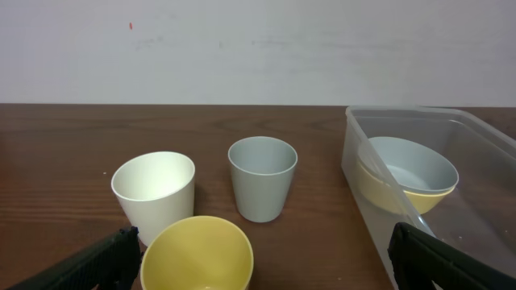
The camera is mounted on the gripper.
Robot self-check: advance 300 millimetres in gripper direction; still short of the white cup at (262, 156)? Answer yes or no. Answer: No.
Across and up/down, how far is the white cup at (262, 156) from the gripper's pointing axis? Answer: Right 3 millimetres, down 85 millimetres.
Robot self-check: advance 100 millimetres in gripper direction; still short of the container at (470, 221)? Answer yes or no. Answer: Yes.
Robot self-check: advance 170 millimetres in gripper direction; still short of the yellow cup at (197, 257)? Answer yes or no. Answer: No.
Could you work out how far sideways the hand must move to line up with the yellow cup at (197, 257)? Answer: Left 53 millimetres.
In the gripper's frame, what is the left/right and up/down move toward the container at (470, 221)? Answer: Right 267 millimetres, down 158 millimetres.
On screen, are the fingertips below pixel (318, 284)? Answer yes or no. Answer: No.
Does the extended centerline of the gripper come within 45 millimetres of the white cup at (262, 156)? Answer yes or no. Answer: No.
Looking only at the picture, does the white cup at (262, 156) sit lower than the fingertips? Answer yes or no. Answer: No.
